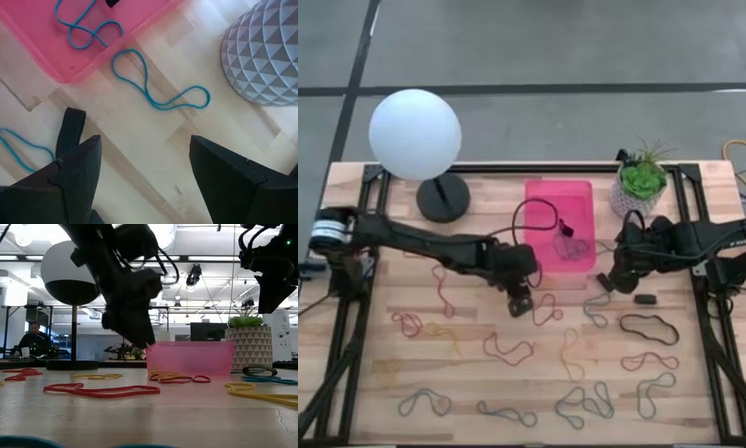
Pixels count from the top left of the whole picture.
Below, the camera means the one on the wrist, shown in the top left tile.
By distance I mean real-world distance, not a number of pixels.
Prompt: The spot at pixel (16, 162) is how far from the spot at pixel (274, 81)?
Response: 28 centimeters.

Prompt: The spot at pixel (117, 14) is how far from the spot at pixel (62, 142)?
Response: 16 centimeters.

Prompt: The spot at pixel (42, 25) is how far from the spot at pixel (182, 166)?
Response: 23 centimeters.

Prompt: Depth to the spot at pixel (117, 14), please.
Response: 24 centimeters.

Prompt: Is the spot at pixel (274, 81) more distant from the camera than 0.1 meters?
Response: Yes.

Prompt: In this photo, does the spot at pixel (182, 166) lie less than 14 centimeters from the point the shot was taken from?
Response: No.

